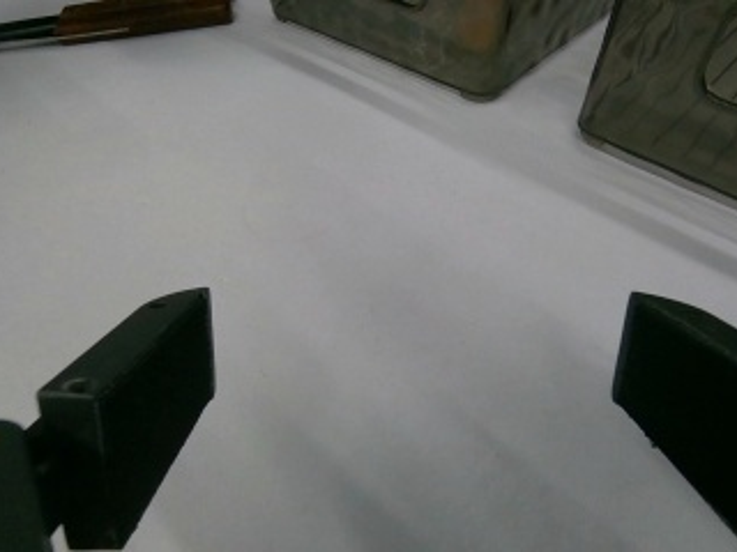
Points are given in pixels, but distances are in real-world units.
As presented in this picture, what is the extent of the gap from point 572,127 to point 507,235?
0.221ft

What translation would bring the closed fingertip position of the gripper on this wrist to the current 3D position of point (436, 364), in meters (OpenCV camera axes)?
(0.011, 0.019, 0.029)

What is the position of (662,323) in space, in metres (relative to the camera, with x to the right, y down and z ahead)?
(0.048, 0.008, 0.082)

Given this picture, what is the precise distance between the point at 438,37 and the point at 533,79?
1.91 inches

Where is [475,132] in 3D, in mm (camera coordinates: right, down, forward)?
(44, -59, 205)

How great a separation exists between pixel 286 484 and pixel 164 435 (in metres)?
0.061

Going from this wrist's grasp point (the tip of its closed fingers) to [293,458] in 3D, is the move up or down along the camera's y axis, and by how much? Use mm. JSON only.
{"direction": "down", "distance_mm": 40}

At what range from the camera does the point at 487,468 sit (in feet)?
0.403

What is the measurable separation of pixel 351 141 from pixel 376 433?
0.405ft

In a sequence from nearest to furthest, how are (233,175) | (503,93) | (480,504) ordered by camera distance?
(480,504) → (233,175) → (503,93)

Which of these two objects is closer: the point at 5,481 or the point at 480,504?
the point at 5,481

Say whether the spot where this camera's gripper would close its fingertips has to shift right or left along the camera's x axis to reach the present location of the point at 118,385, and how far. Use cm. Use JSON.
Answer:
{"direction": "left", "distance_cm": 3.8}

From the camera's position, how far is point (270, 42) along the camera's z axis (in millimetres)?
264

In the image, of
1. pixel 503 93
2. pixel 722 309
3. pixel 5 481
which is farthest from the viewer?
pixel 503 93

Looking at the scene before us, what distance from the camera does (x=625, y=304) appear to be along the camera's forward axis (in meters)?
0.151

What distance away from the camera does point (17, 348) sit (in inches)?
6.12

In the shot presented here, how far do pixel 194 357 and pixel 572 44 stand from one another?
0.241 metres

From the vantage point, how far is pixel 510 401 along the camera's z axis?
13.3cm

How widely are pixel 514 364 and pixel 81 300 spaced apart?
5.49 inches

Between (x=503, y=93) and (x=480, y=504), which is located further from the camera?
(x=503, y=93)

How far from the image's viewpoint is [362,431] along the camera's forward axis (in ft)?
0.429

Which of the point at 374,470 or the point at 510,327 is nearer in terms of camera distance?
the point at 374,470

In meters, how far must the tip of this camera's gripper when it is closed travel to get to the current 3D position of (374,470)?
0.044

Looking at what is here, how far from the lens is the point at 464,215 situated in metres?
0.177

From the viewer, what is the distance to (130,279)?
0.169 metres

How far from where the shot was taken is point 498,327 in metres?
0.148

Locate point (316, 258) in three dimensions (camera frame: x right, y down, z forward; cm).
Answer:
(-1.7, -0.6, 16.9)
